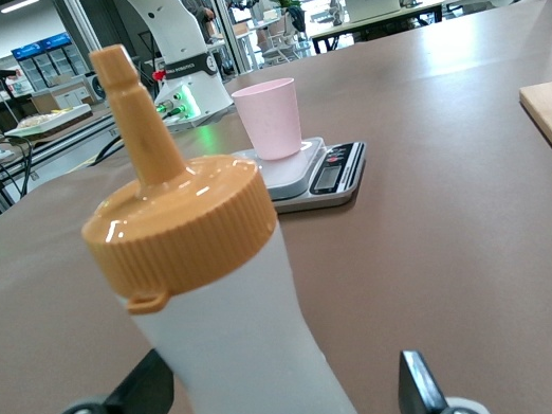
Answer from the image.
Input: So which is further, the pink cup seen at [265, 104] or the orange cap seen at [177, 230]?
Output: the pink cup
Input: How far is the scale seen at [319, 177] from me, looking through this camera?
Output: approx. 45.8 cm
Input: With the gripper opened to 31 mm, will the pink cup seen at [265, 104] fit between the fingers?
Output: no
